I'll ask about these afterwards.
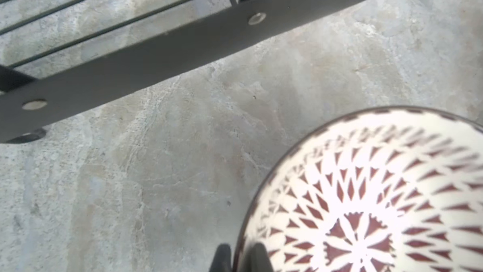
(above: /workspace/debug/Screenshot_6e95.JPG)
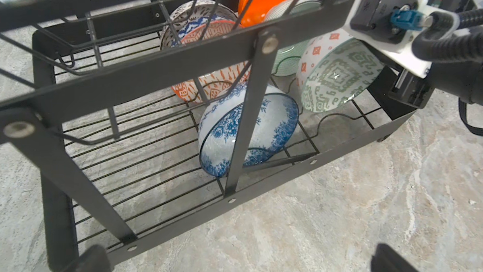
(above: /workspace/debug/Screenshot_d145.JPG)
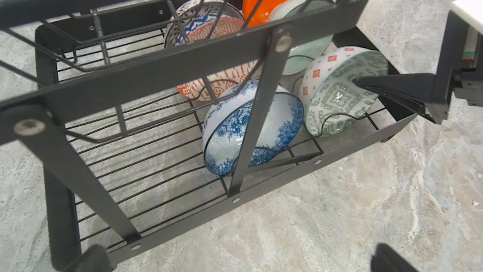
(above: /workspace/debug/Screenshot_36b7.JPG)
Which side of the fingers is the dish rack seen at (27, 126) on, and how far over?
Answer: About 2.7 inches to the left.
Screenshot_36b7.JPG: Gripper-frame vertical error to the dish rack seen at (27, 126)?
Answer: I'd say 1.7 inches up.
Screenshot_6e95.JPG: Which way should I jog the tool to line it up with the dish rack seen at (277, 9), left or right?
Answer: Right, no doubt.
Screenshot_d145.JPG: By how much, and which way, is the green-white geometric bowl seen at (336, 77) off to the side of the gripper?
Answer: 5.4 inches to the right.
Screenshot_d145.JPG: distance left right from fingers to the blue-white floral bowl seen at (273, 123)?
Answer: Should be 1.8 inches to the right.
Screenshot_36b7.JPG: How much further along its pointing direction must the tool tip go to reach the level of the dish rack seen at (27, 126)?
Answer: Close to 0.6 inches.
